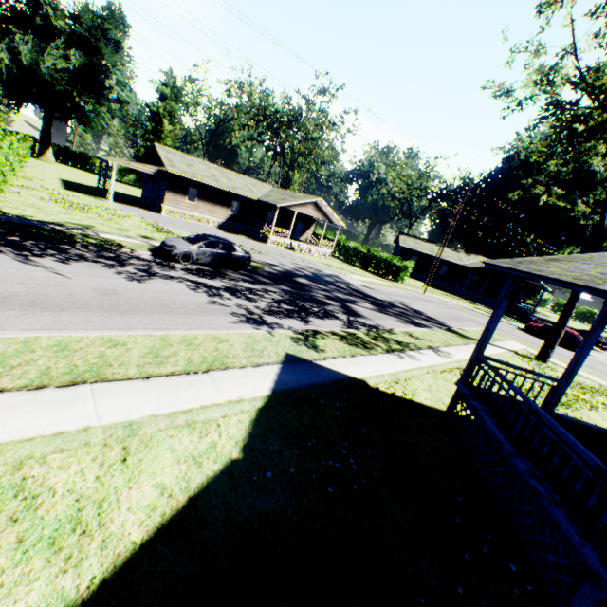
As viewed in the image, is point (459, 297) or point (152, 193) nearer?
point (152, 193)

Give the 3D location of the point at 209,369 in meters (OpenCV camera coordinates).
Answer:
(-2.27, 1.59, 7.32)

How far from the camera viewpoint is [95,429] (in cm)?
480

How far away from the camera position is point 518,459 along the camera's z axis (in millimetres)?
5836

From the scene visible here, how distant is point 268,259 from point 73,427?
2147 cm

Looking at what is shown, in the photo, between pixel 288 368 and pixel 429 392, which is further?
pixel 429 392

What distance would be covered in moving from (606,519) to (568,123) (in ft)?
63.7

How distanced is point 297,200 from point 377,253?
12.8 metres

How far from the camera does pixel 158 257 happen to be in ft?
51.9

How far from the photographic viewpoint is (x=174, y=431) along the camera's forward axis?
5.38 metres

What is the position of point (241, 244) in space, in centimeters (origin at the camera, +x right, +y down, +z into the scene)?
(-591, -564, 2886)

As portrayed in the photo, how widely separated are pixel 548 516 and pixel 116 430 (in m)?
7.26

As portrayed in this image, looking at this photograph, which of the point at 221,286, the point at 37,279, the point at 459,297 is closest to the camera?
the point at 37,279

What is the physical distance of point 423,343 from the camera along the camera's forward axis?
49.2 feet

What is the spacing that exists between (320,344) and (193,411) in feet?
18.9

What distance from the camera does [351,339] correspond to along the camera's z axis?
12469 mm

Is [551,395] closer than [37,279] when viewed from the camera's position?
Yes

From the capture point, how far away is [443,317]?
24.4 metres

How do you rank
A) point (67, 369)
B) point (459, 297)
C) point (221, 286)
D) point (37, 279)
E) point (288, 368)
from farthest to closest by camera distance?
point (459, 297) → point (221, 286) → point (37, 279) → point (288, 368) → point (67, 369)

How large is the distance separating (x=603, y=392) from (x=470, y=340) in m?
7.00

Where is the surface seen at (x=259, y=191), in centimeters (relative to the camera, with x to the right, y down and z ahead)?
(-554, -1411, 3809)

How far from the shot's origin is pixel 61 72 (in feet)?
138

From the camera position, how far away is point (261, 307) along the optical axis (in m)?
13.1
